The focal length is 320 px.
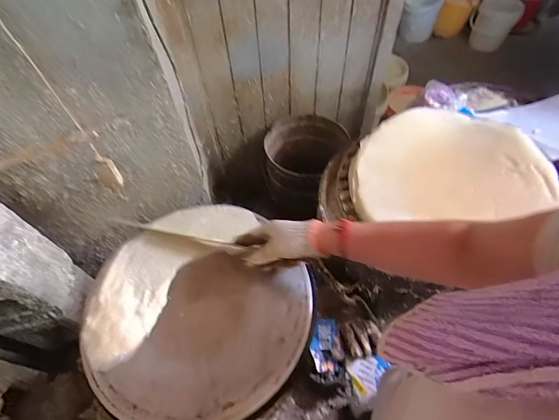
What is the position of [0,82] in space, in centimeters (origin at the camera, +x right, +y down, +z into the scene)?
(-57.9, -26.5, 65.7)

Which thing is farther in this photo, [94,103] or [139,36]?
[94,103]

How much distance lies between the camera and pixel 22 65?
0.64m

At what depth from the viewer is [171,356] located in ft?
1.60

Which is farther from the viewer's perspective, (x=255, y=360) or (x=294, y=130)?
(x=294, y=130)

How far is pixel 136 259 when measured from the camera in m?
0.58

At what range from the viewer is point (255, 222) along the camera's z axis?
2.063ft

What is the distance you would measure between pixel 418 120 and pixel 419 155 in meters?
0.08

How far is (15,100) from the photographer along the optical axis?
0.70 metres

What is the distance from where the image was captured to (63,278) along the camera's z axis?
0.96m

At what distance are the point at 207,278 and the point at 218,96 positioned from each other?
0.70m

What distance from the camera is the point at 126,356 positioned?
1.615 ft

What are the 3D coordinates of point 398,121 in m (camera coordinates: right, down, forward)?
(0.254, -0.188, 0.676)

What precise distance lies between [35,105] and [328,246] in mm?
729

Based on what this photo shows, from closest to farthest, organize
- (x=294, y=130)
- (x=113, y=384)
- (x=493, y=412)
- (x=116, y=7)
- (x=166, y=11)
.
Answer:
1. (x=493, y=412)
2. (x=113, y=384)
3. (x=116, y=7)
4. (x=166, y=11)
5. (x=294, y=130)

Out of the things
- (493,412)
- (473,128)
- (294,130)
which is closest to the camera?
(493,412)

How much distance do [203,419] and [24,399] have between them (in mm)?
658

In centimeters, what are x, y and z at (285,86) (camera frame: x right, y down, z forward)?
(2.0, -41.0, 105.6)

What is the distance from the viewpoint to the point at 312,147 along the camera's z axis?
4.066 feet

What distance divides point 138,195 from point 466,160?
2.998ft

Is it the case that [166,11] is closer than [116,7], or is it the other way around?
[116,7]

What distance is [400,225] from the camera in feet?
1.44

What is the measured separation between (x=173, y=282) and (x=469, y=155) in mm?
645
